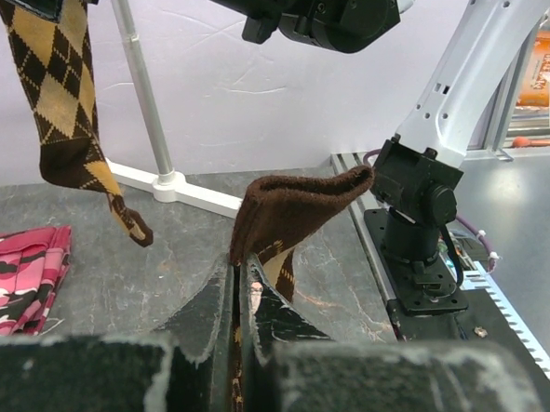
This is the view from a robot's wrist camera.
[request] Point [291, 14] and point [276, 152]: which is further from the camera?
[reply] Point [276, 152]
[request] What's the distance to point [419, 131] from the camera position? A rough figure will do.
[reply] 43 cm
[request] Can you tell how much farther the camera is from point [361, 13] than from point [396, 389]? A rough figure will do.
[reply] 24 cm
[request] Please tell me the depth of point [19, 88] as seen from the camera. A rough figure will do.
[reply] 68 cm
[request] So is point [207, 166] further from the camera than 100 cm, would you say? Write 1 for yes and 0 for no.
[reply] 0
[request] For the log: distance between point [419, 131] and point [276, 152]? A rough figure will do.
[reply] 37 cm
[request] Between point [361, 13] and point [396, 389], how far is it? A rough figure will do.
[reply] 28 cm
